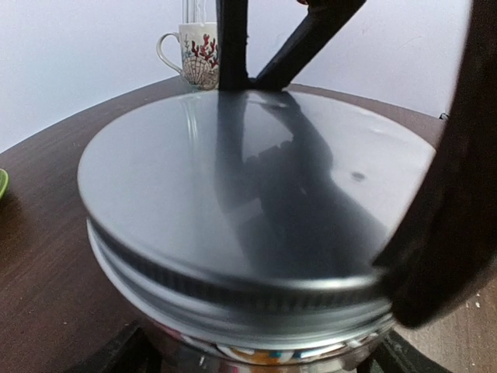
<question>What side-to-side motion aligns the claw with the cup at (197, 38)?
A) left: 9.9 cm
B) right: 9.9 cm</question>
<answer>A</answer>
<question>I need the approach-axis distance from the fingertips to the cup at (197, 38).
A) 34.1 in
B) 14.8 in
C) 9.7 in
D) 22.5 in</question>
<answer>B</answer>
